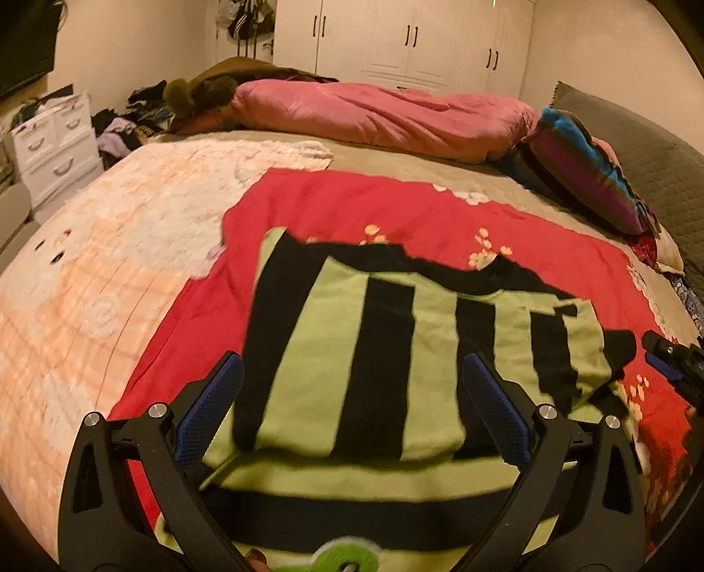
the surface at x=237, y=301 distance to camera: 23 centimeters
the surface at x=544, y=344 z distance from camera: 21 centimeters
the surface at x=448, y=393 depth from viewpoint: 18 centimeters
